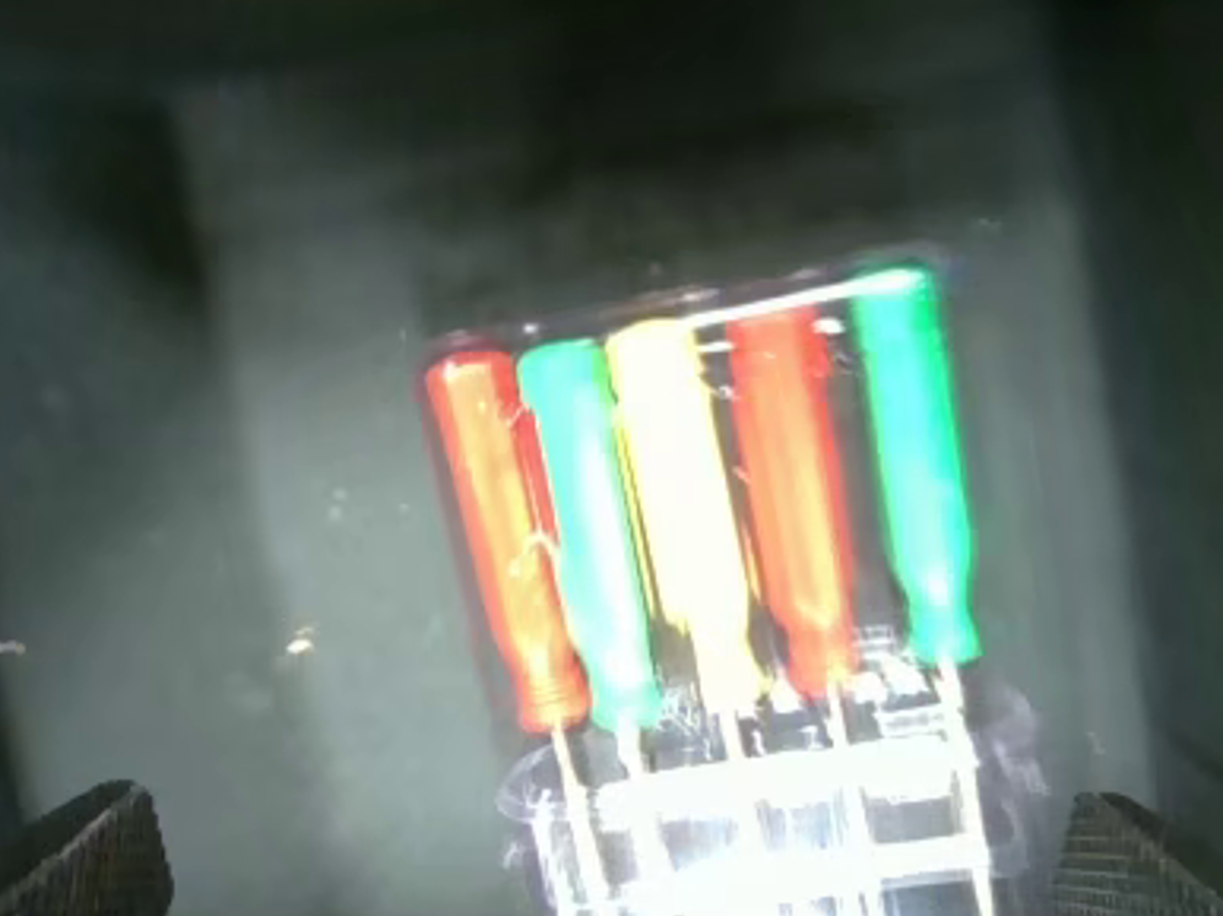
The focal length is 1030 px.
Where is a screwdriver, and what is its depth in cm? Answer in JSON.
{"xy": [473, 388], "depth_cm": 13.8}
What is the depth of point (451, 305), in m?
0.148
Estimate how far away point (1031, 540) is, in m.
0.145
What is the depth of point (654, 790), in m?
0.151
